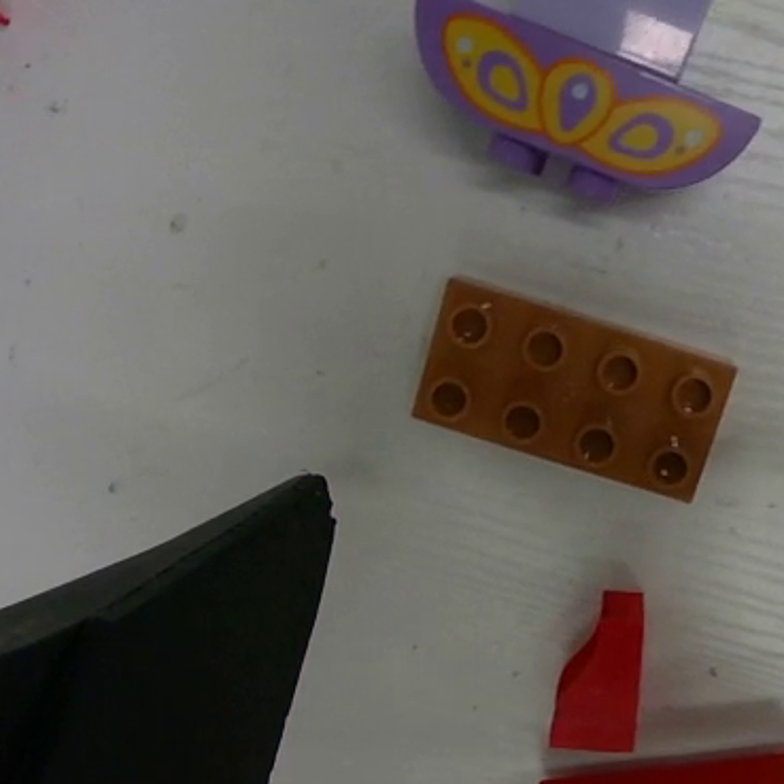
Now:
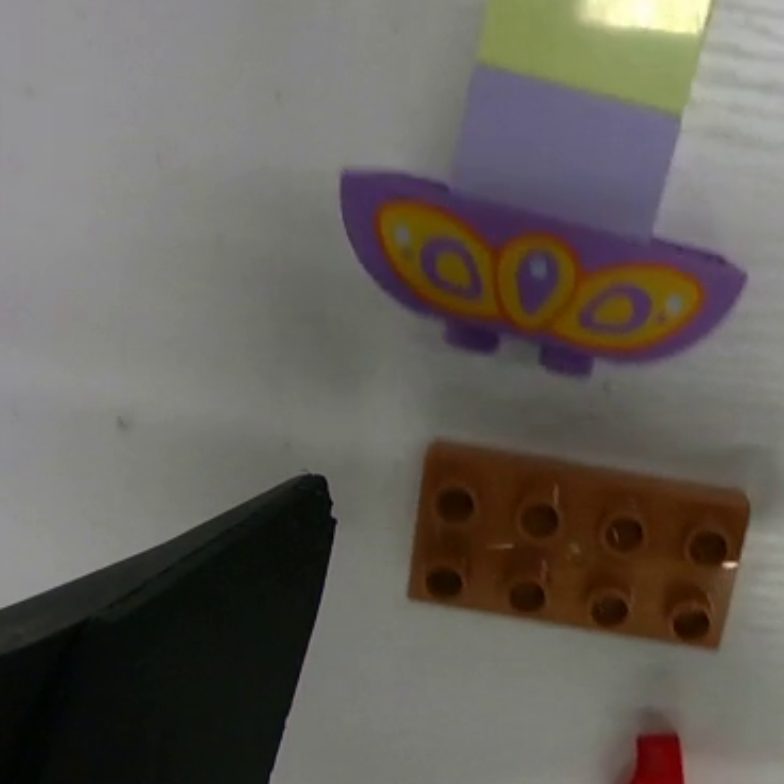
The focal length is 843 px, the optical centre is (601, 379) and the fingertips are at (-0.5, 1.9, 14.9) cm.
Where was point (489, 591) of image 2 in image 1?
[489, 413]
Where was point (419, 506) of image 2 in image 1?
[435, 328]
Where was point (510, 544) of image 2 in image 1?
[515, 370]
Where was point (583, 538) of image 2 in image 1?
[582, 371]
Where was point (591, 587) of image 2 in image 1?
[583, 420]
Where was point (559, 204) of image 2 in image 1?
[605, 36]
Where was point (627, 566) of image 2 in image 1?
[619, 404]
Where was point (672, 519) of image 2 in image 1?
[664, 365]
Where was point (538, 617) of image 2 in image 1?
[531, 447]
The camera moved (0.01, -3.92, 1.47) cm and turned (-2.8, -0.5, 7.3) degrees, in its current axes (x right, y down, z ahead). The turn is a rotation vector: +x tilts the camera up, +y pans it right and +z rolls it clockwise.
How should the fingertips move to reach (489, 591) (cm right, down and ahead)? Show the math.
Match in image 1: (489, 413)
Lens distortion: small
Without the rotation = (489, 413) rotated by (2.8, 0.5, -7.3) degrees = (499, 385)
Shift in y = 385 - 591 = -206 px
Pixels from centre = 385 - 379 = 6 px
Depth = (focal length * move down - pixels from centre * move ahead) / shift = (843 * (-3.92) - 6 * 1.47) / (-206) = (-3304.56 - 8.82) / (-206) = -3313.38 / (-206) = 16.1 cm
Right of the camera = (x - centre x) * depth / focal length = (489 - 601) * 16.1 / 843 = -2.1 cm
Down from the camera = (y - centre y) * depth / focal length = (591 - 379) * 16.1 / 843 = 4.0 cm
From the fingertips = (right, down, depth) - fingertips = (-2.1, 4.0, 16.1) - (-0.5, 1.9, 14.9) = (-1.6, 2.1, 1.2) cm
Would closing now pinch that exact spot? no
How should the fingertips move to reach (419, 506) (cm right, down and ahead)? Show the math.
Match in image 1: (435, 328)
Lens distortion: small
Without the rotation = (435, 328) rotated by (2.8, 0.5, -7.3) degrees = (434, 308)
Shift in y = 308 - 506 = -198 px
Pixels from centre = 308 - 379 = -71 px
Depth = (focal length * move down - pixels from centre * move ahead) / shift = (843 * (-3.92) - (-71) * 1.47) / (-198) = (-3304.56 - (-104.37)) / (-198) = -3200.19 / (-198) = 16.2 cm
Right of the camera = (x - centre x) * depth / focal length = (419 - 601) * 16.2 / 843 = -3.5 cm
Down from the camera = (y - centre y) * depth / focal length = (506 - 379) * 16.2 / 843 = 2.4 cm
From the fingertips = (right, down, depth) - fingertips = (-3.5, 2.4, 16.2) - (-0.5, 1.9, 14.9) = (-3.0, 0.5, 1.3) cm
Would closing now pinch that exact spot? maybe
